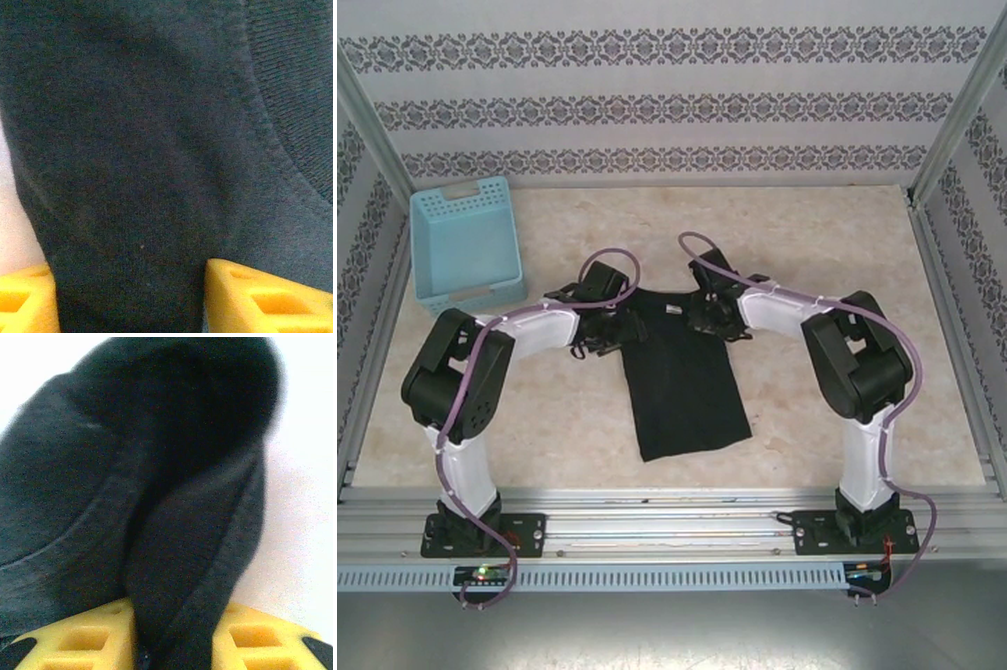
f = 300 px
Input: Where is the collar at x=312, y=113 relative to my fingertips, in my own frame? Measure in meters.
Output: 0.059 meters to the right, 0.042 meters up and 0.031 meters forward in the hand's frame.
